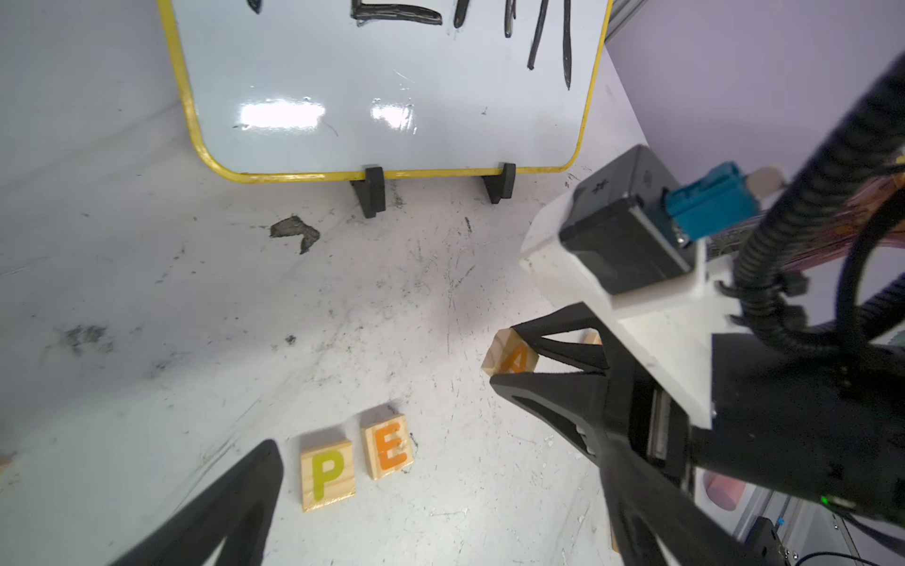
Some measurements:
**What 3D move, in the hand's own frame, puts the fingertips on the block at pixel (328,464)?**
Left: 7.0 centimeters, down: 9.2 centimeters and forward: 6.2 centimeters.

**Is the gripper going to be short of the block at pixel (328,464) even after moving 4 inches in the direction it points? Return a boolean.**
False

